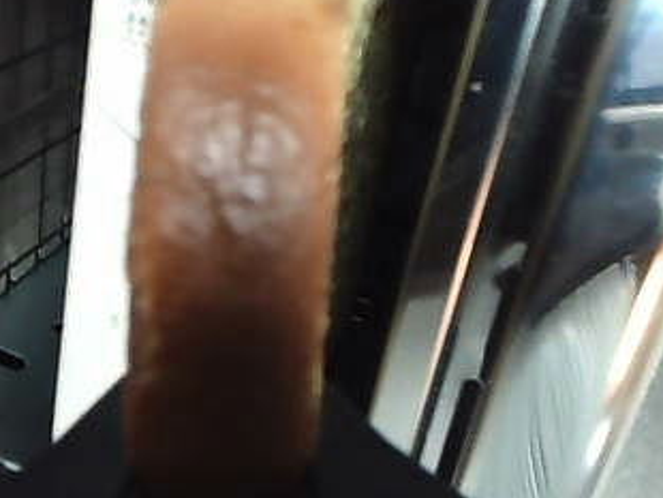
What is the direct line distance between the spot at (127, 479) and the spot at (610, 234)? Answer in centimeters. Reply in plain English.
My estimate is 6.7 centimeters.

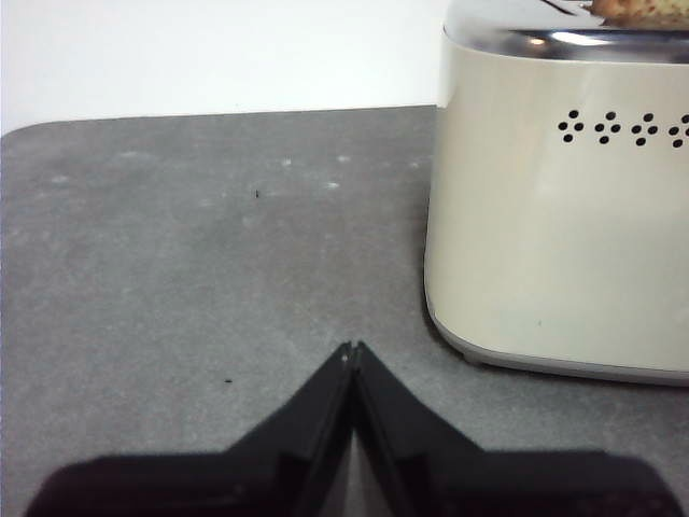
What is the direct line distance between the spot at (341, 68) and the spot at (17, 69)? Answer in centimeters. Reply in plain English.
My estimate is 43.7 centimeters.

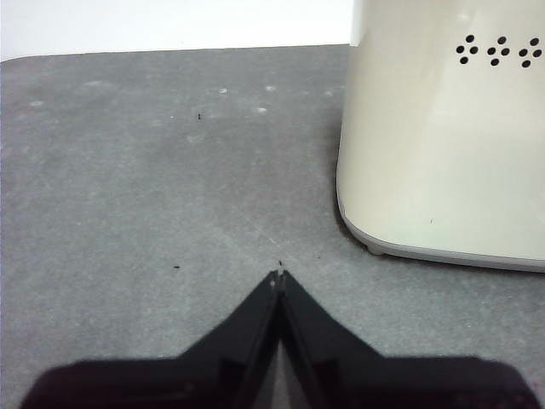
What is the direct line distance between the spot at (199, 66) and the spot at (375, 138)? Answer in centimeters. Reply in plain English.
My estimate is 46.1 centimeters.

